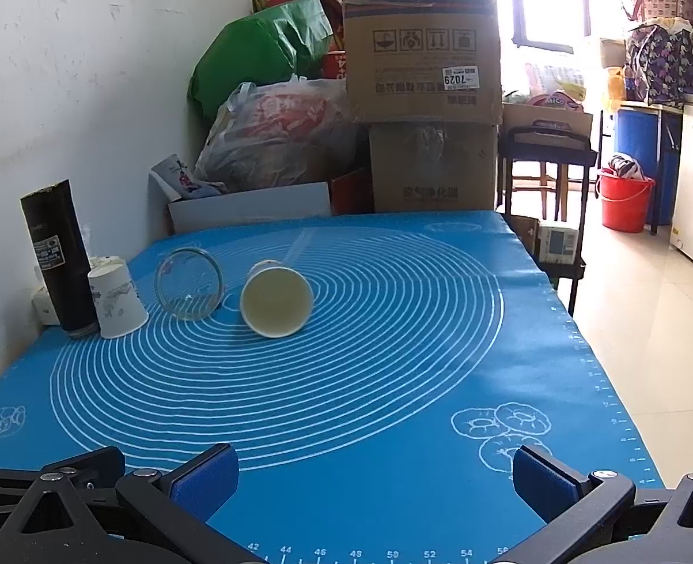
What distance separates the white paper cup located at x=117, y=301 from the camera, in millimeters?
Approximately 444 millimeters.
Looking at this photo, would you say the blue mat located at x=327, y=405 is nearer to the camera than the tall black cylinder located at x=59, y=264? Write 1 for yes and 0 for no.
1
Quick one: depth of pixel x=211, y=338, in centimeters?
Approximately 42.0 centimeters.
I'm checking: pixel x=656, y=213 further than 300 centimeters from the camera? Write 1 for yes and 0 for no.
0
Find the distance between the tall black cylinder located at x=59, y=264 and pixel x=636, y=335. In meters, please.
Approximately 1.394 meters.
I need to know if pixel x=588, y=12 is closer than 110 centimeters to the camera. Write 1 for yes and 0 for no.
0
